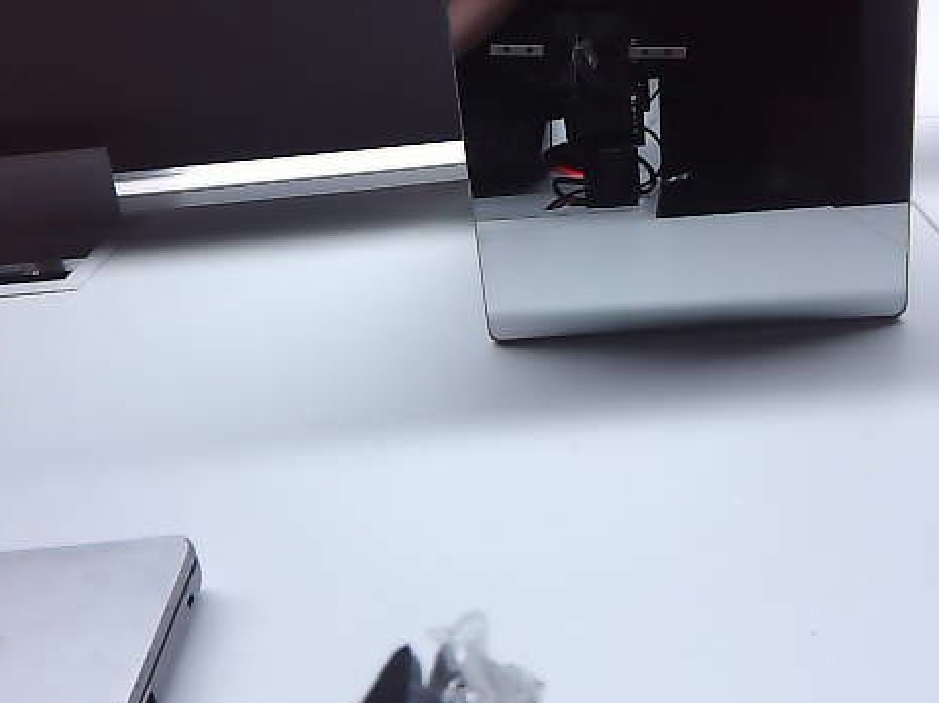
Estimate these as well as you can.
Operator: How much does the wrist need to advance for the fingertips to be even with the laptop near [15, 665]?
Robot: about 11.6 centimetres
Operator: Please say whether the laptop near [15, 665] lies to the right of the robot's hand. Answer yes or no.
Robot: no
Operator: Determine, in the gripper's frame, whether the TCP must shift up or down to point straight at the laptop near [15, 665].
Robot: down
